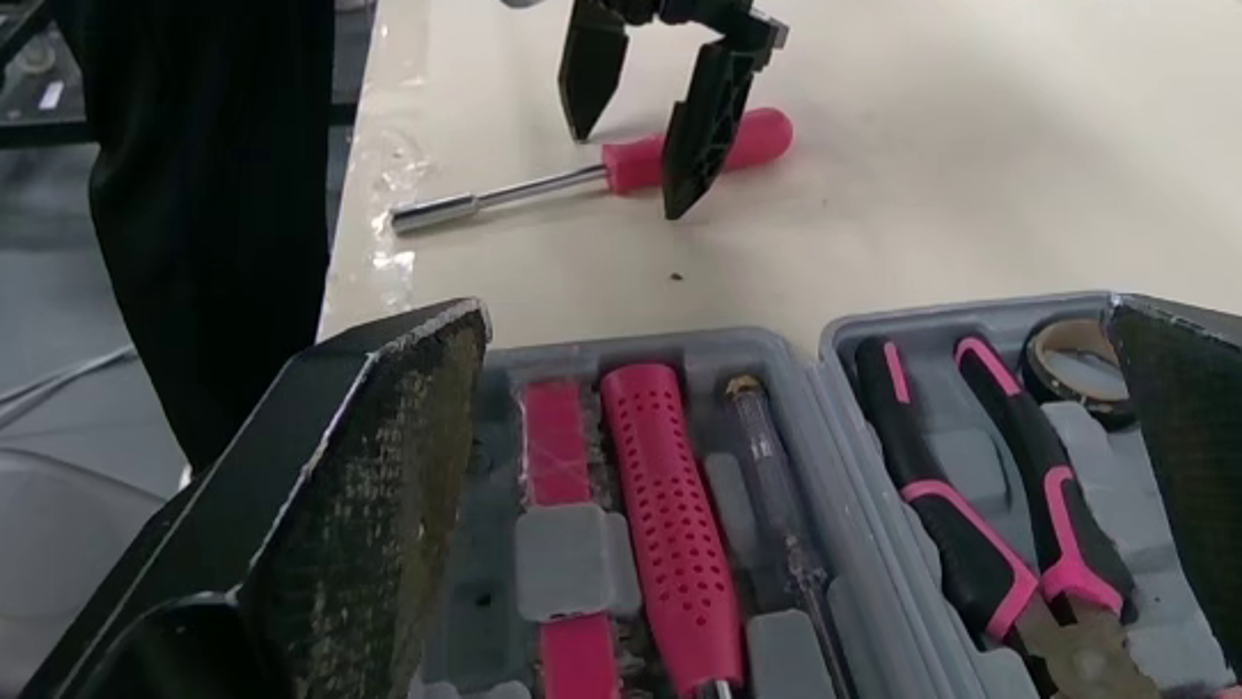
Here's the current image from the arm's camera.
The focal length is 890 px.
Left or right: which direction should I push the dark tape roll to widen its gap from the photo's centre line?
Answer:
right
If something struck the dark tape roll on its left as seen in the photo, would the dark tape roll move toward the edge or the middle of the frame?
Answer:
the edge
